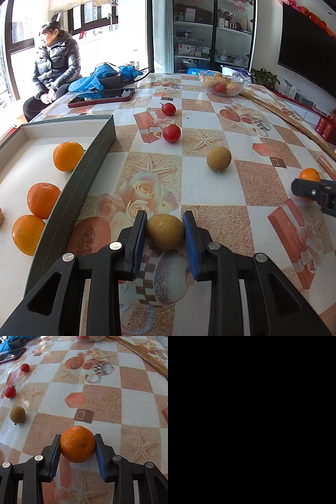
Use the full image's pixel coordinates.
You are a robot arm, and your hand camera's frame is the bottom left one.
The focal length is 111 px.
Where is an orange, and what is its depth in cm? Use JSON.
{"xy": [77, 443], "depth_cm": 9.2}
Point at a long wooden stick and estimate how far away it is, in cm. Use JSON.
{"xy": [166, 375], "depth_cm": 16.7}
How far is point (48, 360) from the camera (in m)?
0.248
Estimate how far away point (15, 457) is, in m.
0.127
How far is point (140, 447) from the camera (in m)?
0.117
